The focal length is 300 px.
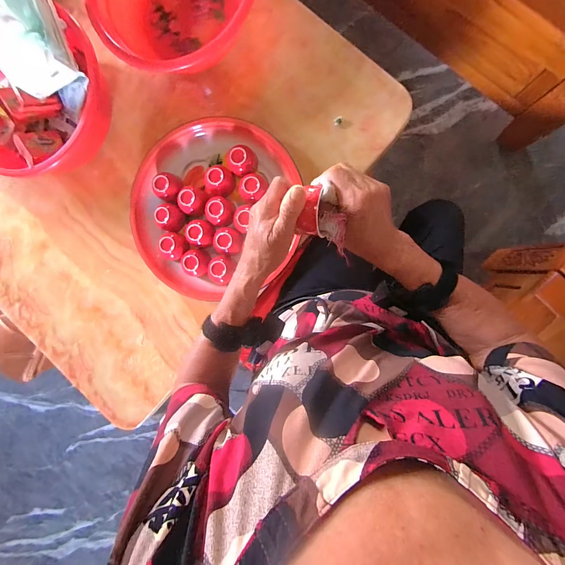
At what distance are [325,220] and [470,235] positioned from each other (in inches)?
38.91

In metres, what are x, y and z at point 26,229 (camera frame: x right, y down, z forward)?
(-0.567, -0.117, 0.658)

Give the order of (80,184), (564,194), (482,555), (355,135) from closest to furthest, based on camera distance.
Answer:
(482,555)
(355,135)
(80,184)
(564,194)

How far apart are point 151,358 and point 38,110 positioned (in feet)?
1.66

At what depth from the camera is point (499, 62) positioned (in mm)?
820

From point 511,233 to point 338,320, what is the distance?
37.21 inches

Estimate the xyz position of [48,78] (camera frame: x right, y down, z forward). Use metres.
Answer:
(-0.390, -0.339, 0.496)

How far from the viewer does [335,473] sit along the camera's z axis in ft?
0.62

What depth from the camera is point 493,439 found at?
0.21 metres

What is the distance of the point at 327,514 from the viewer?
0.17m

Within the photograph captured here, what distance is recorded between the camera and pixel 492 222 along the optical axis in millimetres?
1043

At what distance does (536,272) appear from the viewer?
75.9 cm

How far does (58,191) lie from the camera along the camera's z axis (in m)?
0.62

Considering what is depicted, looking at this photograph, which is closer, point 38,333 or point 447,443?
point 447,443

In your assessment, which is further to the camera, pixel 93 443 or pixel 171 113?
pixel 93 443

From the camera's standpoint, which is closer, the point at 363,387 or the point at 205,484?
the point at 205,484

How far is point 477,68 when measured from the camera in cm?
87.7

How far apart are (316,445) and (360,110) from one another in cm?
55.7

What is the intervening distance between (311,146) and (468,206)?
0.81 m

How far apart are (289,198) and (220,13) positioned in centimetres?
50.5

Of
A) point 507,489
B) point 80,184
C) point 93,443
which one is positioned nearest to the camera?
point 507,489

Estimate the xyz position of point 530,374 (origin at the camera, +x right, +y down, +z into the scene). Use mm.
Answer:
(236, 88, 283)

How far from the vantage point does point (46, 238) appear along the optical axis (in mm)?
648
